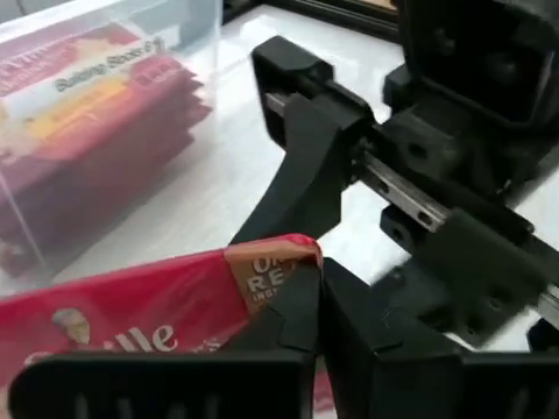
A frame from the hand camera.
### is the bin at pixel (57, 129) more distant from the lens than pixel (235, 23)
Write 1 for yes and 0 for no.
0

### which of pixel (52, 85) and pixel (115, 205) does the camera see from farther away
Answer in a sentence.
Pixel (115, 205) sits farther back.

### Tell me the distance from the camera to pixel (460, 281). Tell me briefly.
Estimated at 11.2 cm.

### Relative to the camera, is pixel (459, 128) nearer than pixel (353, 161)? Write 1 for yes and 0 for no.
1

